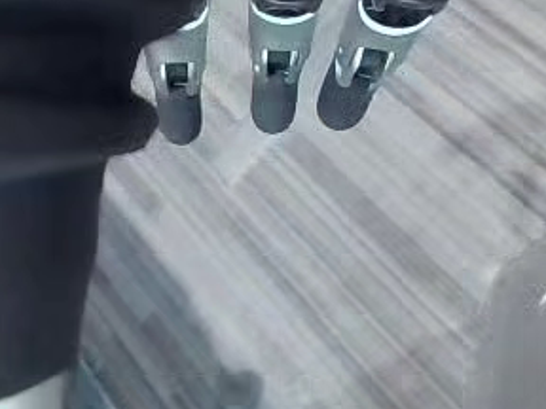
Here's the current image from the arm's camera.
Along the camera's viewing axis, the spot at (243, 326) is 67.1 centimetres out.
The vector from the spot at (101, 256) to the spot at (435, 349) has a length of 43.7 centimetres.
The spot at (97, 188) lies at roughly 6.2 centimetres from the camera.
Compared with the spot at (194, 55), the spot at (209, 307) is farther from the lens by 52.8 centimetres.
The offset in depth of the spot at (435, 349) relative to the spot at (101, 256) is -16.5 centimetres.
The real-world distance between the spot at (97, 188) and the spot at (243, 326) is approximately 62.6 centimetres.
